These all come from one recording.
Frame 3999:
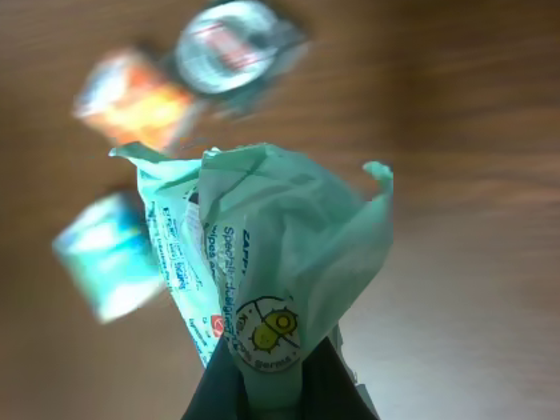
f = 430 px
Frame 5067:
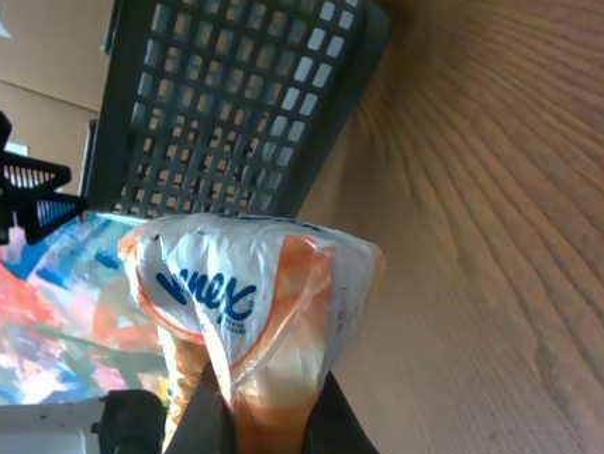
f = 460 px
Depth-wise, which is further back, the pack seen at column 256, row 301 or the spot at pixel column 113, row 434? The spot at pixel column 113, row 434, I'd say.
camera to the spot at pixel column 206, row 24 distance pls Estimated at 454 millimeters.
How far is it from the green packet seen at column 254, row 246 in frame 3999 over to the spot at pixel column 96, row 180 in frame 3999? Straight line: 297 millimeters.
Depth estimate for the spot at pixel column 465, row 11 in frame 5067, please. I'd say 369 millimeters.
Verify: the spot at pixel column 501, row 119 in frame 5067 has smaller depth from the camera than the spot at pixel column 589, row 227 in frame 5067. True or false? false
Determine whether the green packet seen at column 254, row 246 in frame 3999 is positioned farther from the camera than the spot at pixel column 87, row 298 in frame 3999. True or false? false
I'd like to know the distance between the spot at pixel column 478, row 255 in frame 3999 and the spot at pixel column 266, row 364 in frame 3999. It's about 216 millimeters.
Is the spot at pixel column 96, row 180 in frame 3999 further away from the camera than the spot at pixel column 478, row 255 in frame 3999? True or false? true
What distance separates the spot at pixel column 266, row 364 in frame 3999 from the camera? Depth: 68 millimeters.
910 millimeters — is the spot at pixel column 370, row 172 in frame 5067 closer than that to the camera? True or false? true
